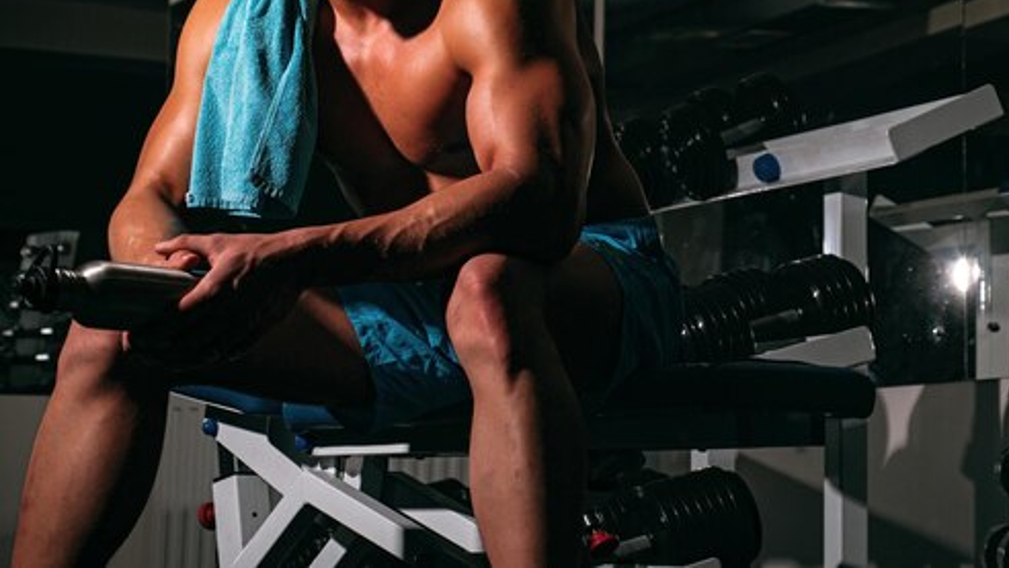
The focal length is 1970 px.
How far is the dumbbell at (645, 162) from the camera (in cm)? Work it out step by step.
Edges: (637, 117), (659, 208)
Physical size: about 18.2 cm
Size in pixels = sqrt((659 - 637)^2 + (208 - 117)^2) = 94 px
Distance from the camera = focal length * physical size / size in pixels = 1970 * 18.2 / 94 = 381.4 cm
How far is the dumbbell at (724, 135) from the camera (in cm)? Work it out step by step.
Edges: (670, 164), (797, 100)
Physical size: about 27.3 cm
Size in pixels = sqrt((797 - 670)^2 + (164 - 100)^2) = 142 px
Distance from the camera = focal length * physical size / size in pixels = 1970 * 27.3 / 142 = 378.7 cm
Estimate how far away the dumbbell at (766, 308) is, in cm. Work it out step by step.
Edges: (681, 334), (872, 291)
Physical size: about 31.7 cm
Size in pixels = sqrt((872 - 681)^2 + (334 - 291)^2) = 196 px
Distance from the camera = focal length * physical size / size in pixels = 1970 * 31.7 / 196 = 318.6 cm
